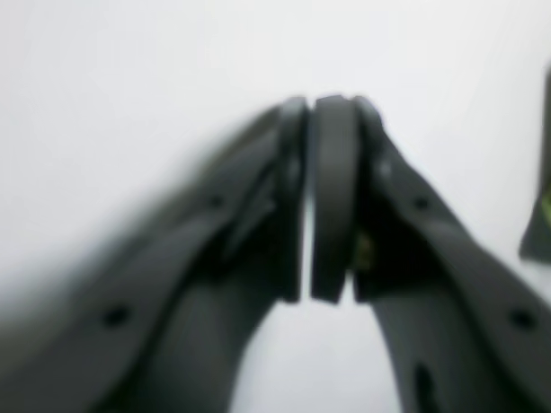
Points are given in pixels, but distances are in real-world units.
Q1. I want to know how far the spot at pixel [280, 127] is from the spot at pixel [356, 39]. No need to be exact. Write numbers in words.
A1. Four centimetres

Q2. From where this photo was taken, how far away is the spot at pixel [172, 248]? No need to be exact. Write numbers in words.
A2. Eight centimetres

Q3. So how far away from us is the spot at pixel [511, 377] in this picture? No need to be exact. Write numbers in words.
A3. Five centimetres

Q4. Hey, which is nearer the camera, the spot at pixel [356, 39] or the spot at pixel [282, 165]?
A4. The spot at pixel [282, 165]

